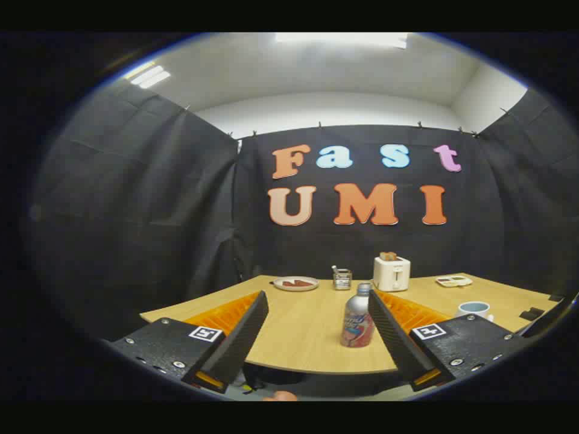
the surface at (382, 216)–the small white square at pixel (205, 333) distance:
1018mm
the surface at (361, 180) camera distance:
1010mm
the small white square at pixel (205, 333) range from camera:
72mm
viewer distance to the surface at (406, 334):
68mm
the surface at (424, 239) distance from viewpoint:
847mm
estimated depth of the surface at (472, 215):
761mm
the surface at (336, 214) vs the surface at (389, 344) farther:
the surface at (336, 214)
